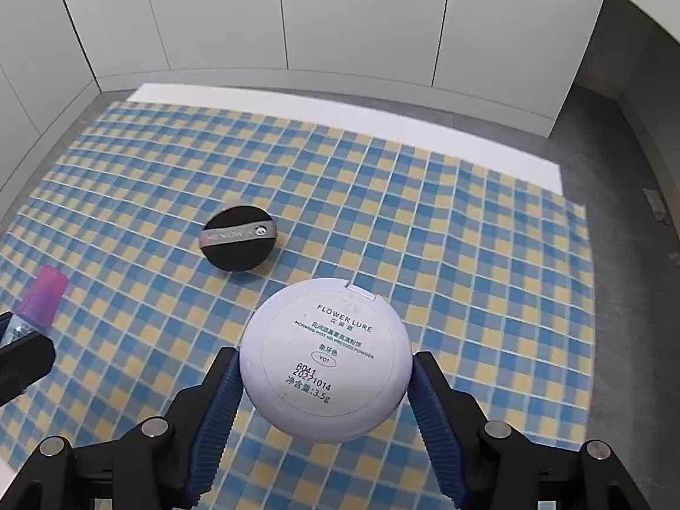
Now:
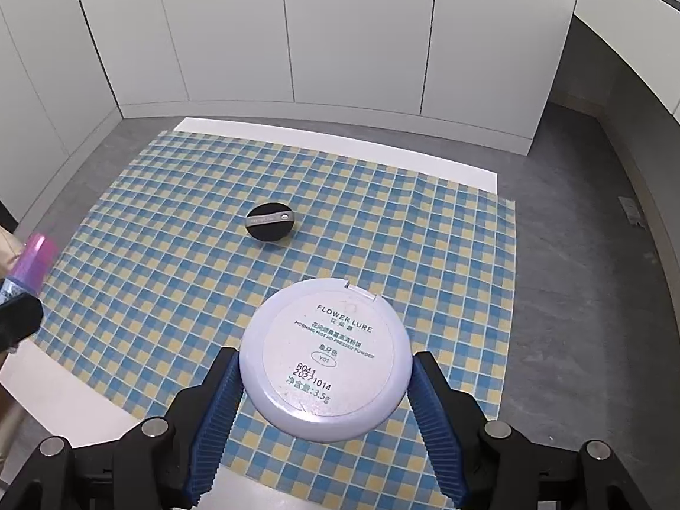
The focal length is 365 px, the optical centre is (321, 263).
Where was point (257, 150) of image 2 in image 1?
[230, 124]
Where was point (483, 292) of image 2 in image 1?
[555, 348]
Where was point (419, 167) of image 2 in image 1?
[458, 151]
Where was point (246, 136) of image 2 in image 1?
[217, 105]
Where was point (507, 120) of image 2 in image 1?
[528, 97]
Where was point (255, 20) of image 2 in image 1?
out of view
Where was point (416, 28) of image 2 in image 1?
out of view
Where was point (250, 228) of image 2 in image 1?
[208, 249]
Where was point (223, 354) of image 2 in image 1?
on the gripper
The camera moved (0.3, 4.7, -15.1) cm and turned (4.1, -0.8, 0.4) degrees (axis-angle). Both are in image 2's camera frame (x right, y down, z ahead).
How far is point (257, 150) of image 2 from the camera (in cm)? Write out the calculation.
In image 1: (230, 124)
Lens distortion: too large to triangulate
Estimated depth ~ 52.6 cm
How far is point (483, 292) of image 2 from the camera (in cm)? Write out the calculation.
In image 1: (555, 348)
Lens distortion: too large to triangulate
Estimated depth ~ 37.2 cm
